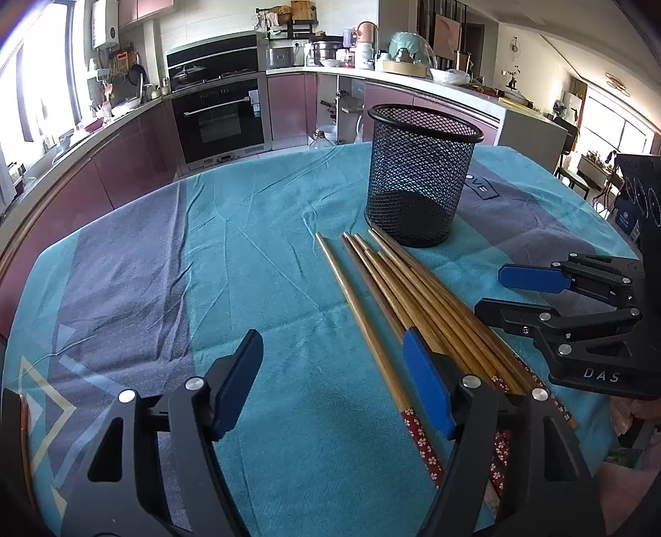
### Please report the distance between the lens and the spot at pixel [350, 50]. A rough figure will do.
about 1228 mm

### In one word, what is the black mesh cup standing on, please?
Table

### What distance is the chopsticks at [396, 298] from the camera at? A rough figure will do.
about 136 mm

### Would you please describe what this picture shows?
Black robot grippers reach over a table with a blue and grey cloth, where a bundle of wooden chopsticks lies near a black mesh cup, with a kitchen with purple cabinets in the background.

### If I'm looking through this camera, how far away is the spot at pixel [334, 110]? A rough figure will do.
about 1506 mm

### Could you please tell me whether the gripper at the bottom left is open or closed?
The gripper at the bottom left is open.

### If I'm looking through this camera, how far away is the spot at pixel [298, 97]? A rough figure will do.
about 1756 mm

